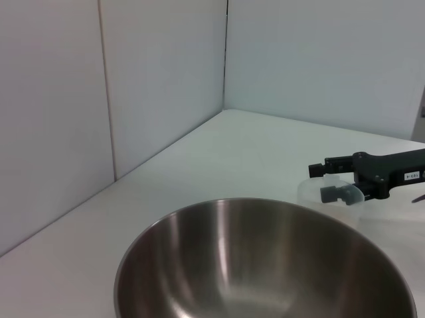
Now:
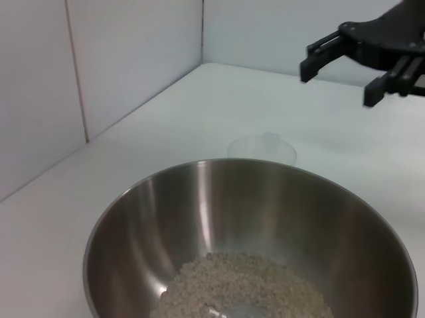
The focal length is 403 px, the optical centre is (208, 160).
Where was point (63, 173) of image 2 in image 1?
[94, 208]
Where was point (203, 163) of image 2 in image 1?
[222, 201]
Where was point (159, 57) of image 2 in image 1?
[183, 105]
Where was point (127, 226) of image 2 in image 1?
[153, 256]
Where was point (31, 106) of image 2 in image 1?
[70, 147]
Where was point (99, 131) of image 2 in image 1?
[127, 171]
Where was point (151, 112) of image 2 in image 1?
[174, 154]
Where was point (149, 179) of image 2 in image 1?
[173, 214]
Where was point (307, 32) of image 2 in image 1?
[322, 83]
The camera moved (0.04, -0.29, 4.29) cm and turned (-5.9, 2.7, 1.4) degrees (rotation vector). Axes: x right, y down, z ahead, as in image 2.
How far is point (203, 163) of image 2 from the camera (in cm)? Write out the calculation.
Same point in image 1: (222, 201)
Lens distortion: small
Without the rotation = (222, 201) rotated by (5.9, -2.7, -1.4) degrees = (203, 159)
Shift in y = 159 - 163 = -4 px, too small to triangulate
Depth by eye ~ 38.3 cm
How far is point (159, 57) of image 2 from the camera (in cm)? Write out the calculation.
Same point in image 1: (183, 105)
Lens distortion: small
Without the rotation = (183, 105) rotated by (5.9, -2.7, -1.4) degrees = (161, 63)
Shift in y = 63 - 57 = 6 px, too small to triangulate
Depth by eye ~ 70.9 cm
